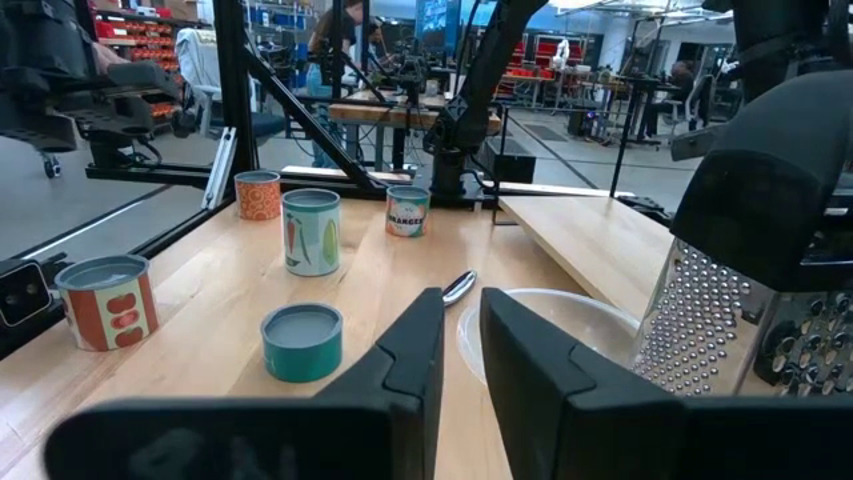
Question: Looking at this frame, how far are the fingertips from the pink-labelled can located at (104, 286)?
Options: 60 centimetres | 35 centimetres
Answer: 35 centimetres

Question: How much should the hand move in the plane normal to the approach direction to point right at the grater located at (744, 332)?
Options: left: 12 centimetres; up: 4 centimetres | right: 12 centimetres; up: 4 centimetres | right: 12 centimetres; down: 4 centimetres | left: 12 centimetres; down: 4 centimetres
Answer: right: 12 centimetres; down: 4 centimetres

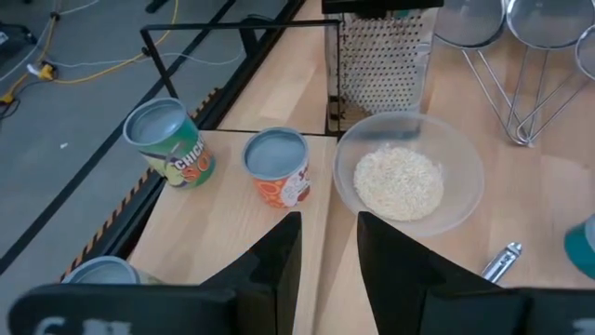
Question: Looking at this frame, how far are the fingertips from the can located at (160, 131)?
Options: 46 centimetres | 26 centimetres | 81 centimetres
Answer: 26 centimetres

Question: How much should the hand move in the plane normal to the approach direction to point right at the box grater?
Options: right: 7 centimetres; up: 6 centimetres | left: 7 centimetres; down: 6 centimetres | right: 7 centimetres; down: 6 centimetres | left: 7 centimetres; up: 6 centimetres
Answer: right: 7 centimetres; up: 6 centimetres

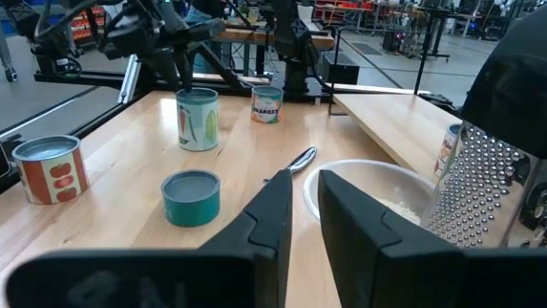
Question: Looking at this frame, how far are the fingertips from the grater located at (507, 203)?
Options: 8 centimetres | 13 centimetres
Answer: 13 centimetres

